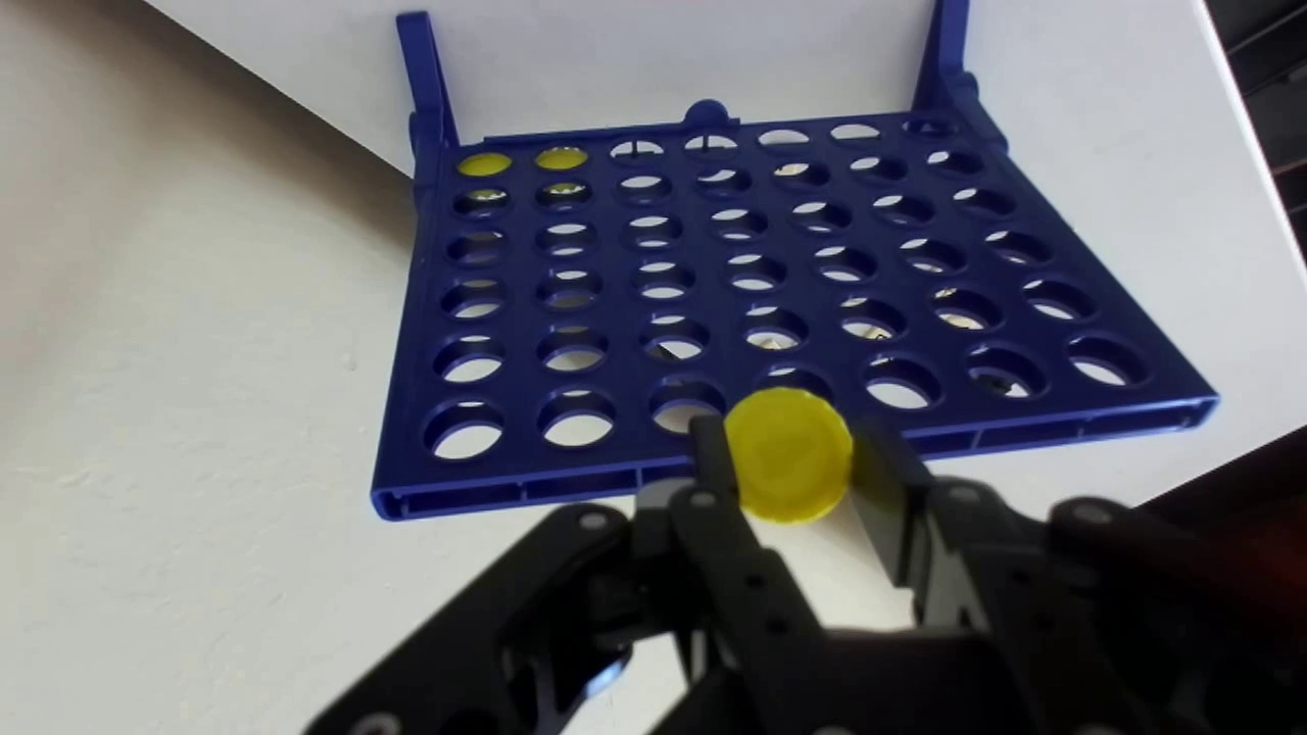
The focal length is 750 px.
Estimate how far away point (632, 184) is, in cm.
32.4
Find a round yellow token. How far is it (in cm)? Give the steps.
Location: (786, 456)
Endpoints: (779, 387), (806, 521)
Apparent size = √((806 − 779)² + (521 − 387)²) = 137 px
Physical size ≈ 3.0 cm
Distance = focal length × physical size / apparent size = 750 × 3.0 / 137 = 16.4 cm
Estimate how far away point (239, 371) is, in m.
0.327
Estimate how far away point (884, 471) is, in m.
0.144
